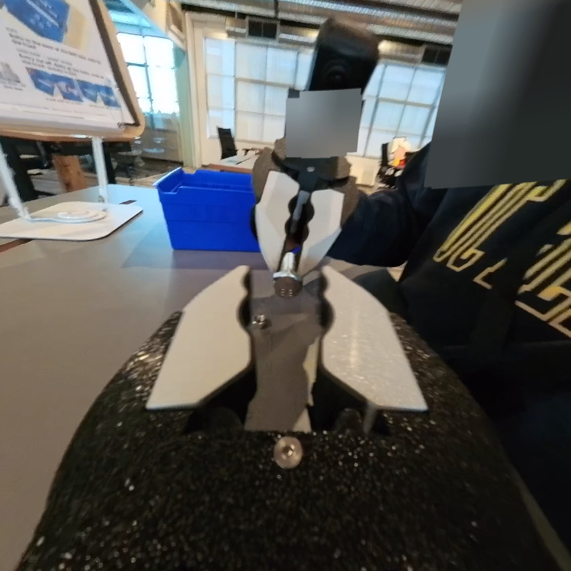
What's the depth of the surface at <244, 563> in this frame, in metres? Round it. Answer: 0.04 metres
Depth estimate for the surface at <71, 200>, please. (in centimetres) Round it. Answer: 57 centimetres
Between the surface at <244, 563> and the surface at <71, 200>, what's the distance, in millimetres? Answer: 777 millimetres
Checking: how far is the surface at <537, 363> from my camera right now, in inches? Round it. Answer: 5 inches
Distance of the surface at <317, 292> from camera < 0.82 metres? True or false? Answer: True
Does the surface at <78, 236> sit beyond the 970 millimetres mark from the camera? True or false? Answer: False
